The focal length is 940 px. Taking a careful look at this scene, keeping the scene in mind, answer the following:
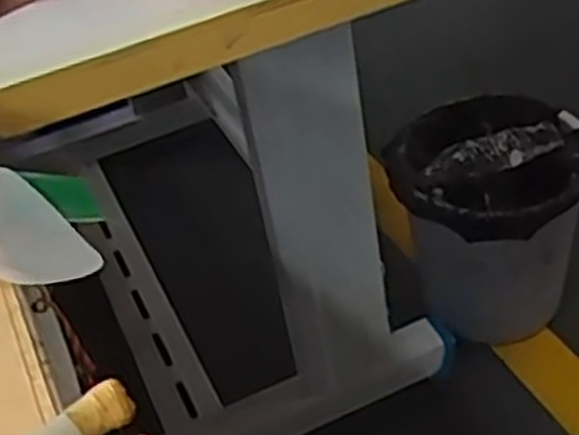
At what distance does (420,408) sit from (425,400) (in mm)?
12

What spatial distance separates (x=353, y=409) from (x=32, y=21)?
729 millimetres

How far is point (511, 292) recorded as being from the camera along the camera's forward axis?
1.221m

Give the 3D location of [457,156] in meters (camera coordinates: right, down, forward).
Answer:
(0.214, -0.078, 1.188)

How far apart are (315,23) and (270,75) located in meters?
0.242

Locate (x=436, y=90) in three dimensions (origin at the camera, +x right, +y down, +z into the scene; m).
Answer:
(0.188, -0.163, 1.200)

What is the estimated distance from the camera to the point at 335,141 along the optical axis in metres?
0.994

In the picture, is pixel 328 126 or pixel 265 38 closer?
pixel 265 38

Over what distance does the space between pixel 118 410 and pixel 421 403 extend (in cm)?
91.7

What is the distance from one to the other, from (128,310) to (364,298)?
37.5 cm

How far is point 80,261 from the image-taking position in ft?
1.586

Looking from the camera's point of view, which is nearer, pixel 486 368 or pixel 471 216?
pixel 471 216

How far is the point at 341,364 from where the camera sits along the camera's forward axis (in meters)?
1.184

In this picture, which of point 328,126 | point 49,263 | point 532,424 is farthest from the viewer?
point 532,424

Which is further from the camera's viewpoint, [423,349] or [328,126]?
[423,349]

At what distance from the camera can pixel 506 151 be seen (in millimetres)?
1193

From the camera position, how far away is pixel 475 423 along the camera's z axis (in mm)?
1245

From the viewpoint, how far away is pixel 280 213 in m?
1.043

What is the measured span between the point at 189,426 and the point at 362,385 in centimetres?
22.3

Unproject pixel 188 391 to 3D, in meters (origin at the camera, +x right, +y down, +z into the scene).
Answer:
(-0.132, 0.229, 1.253)

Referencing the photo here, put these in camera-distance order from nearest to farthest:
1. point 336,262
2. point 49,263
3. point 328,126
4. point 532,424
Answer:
1. point 49,263
2. point 328,126
3. point 336,262
4. point 532,424

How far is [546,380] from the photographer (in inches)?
49.07

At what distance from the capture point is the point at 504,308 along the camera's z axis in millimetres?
1238
